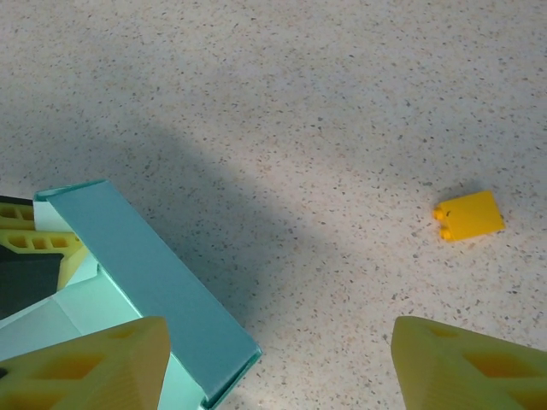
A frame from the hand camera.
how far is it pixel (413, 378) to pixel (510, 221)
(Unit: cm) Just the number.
23.8
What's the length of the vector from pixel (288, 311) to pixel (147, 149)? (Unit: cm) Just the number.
20.5
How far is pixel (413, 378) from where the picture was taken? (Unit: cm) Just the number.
8.0
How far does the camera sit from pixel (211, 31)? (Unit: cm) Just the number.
34.6
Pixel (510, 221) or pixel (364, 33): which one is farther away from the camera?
pixel (364, 33)
